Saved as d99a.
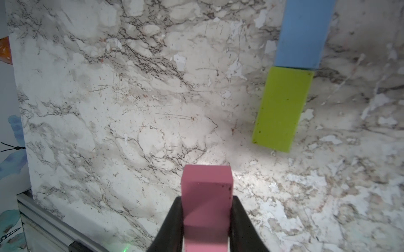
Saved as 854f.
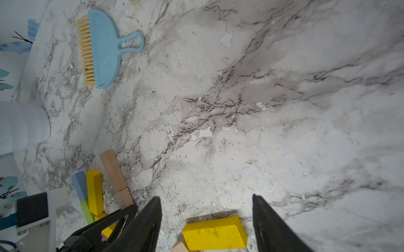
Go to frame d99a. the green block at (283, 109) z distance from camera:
111 mm
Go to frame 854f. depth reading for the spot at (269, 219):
73 mm
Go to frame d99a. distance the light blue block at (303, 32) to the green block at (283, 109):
51 mm
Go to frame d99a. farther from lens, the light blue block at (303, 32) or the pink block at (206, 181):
the light blue block
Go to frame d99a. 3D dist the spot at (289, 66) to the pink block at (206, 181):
98 mm
